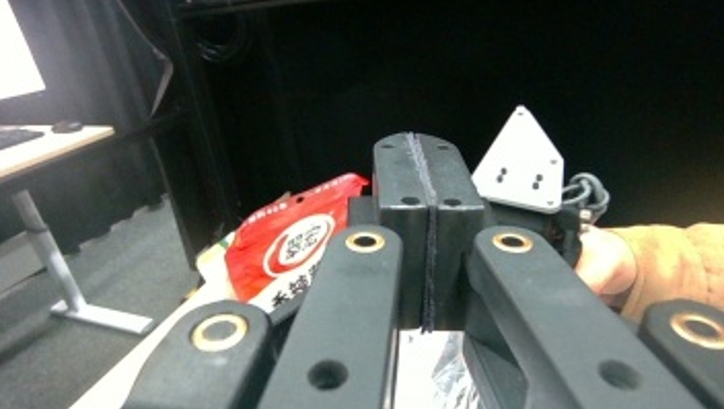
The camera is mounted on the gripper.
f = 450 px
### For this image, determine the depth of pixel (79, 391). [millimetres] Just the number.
1481

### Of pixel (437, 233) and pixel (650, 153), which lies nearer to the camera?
pixel (437, 233)

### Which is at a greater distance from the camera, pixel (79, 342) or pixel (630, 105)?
pixel (79, 342)

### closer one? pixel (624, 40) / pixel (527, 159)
pixel (527, 159)

